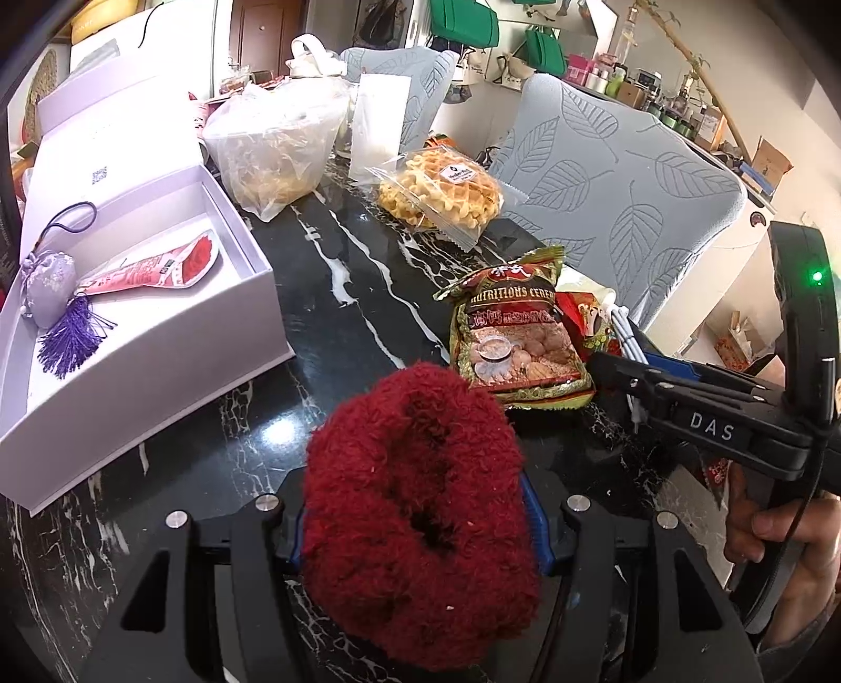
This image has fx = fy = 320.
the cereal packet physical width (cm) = 6.3
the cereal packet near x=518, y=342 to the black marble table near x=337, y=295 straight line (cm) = 11.7
